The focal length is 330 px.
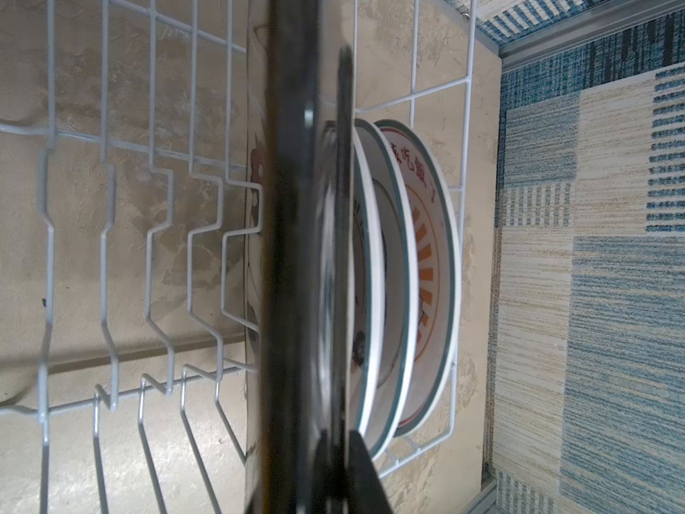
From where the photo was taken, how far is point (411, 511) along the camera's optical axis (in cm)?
46.8

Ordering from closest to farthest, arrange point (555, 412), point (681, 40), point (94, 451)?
1. point (94, 451)
2. point (681, 40)
3. point (555, 412)

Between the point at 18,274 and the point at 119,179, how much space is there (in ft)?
0.255

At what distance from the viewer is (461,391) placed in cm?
54.5

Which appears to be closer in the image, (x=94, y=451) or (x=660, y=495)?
(x=94, y=451)

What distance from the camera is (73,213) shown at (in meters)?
0.199

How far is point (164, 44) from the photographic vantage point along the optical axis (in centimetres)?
23.0

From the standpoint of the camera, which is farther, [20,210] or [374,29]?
[374,29]

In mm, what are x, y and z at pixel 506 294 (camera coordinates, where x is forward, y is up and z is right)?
(638, -66, 302)

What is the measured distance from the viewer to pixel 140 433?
229mm

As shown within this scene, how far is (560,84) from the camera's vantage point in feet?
1.873

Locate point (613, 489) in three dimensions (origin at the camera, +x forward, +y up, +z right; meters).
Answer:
(0.526, -0.327, 0.405)

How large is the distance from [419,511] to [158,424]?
414mm

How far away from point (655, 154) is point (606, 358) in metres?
0.281

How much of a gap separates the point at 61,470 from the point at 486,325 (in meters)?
0.578

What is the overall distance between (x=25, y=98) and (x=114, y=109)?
4.5 cm

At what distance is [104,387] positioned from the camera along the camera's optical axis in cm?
21.4

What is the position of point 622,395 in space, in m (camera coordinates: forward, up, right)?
(0.517, -0.191, 0.411)

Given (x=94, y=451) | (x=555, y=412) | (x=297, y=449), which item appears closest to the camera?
(x=297, y=449)

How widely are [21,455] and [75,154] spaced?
0.576ft

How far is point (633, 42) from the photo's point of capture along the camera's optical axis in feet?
1.657

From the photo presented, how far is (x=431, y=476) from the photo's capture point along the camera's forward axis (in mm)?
498

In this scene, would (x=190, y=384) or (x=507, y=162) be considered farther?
(x=507, y=162)
